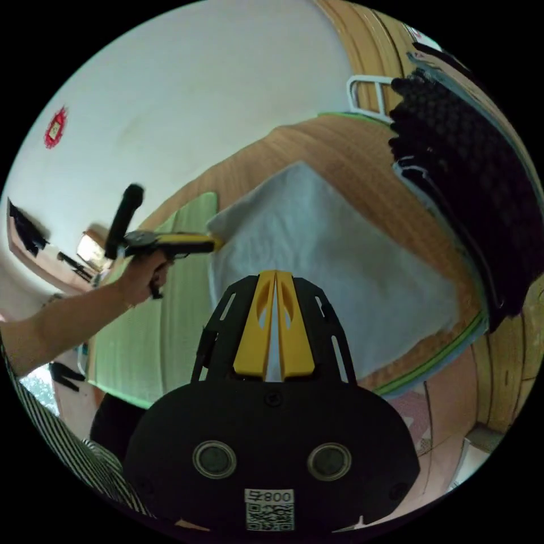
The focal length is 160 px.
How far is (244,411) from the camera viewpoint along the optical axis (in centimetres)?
4.2
